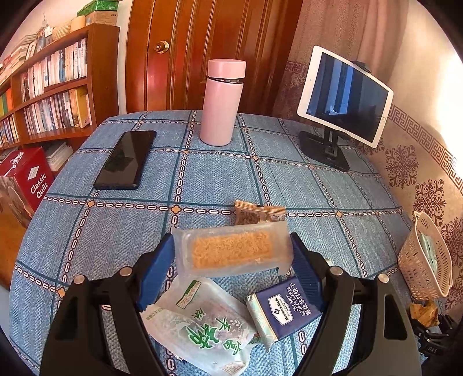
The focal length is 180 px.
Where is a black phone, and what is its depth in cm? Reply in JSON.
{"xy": [126, 158], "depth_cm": 25.6}
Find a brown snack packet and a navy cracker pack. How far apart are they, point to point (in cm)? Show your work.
Brown snack packet: pixel (257, 215), depth ~ 20.3 cm
Navy cracker pack: pixel (282, 309), depth ~ 12.7 cm
Gap in the image plane ~ 7.9 cm
Depth gap = 20.3 - 12.7 = 7.6 cm
Straight-line distance = sqrt(gap in the image plane**2 + depth gap**2) = sqrt(7.9**2 + 7.6**2) = 11.0 cm
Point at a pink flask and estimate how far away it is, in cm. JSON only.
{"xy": [221, 101], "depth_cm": 27.2}
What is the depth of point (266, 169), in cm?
30.4
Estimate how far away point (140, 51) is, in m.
0.598
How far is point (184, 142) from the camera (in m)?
0.328
